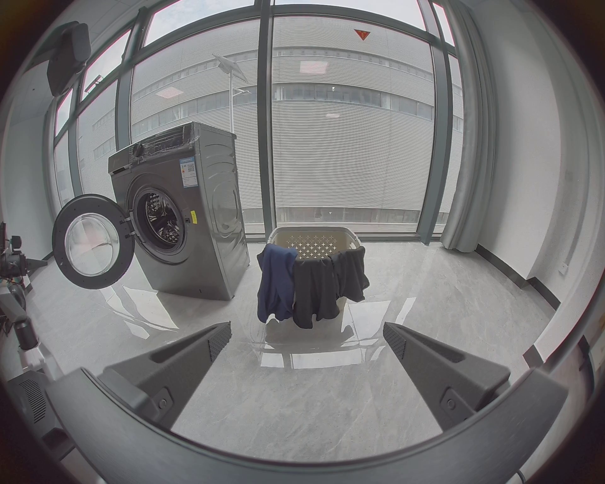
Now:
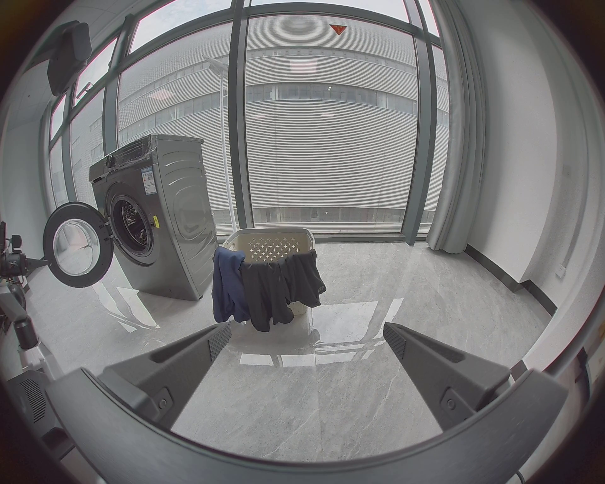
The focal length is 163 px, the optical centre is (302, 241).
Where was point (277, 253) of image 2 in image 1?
[318, 251]
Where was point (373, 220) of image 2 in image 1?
[391, 220]
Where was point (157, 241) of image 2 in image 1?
[191, 238]
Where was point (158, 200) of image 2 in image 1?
[199, 194]
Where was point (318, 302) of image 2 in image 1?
[362, 297]
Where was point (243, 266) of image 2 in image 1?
[296, 263]
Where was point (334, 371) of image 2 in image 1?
[380, 361]
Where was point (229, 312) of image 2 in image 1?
[271, 310]
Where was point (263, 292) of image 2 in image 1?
[314, 288]
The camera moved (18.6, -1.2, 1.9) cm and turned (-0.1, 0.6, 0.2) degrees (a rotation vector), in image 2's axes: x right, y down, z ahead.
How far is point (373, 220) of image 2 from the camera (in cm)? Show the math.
Match in image 1: (391, 220)
Lens distortion: too large to triangulate
Depth by eye ≈ 146.2 cm
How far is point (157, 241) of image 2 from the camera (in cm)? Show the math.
Match in image 1: (191, 238)
Lens distortion: too large to triangulate
Depth by eye ≈ 60.4 cm
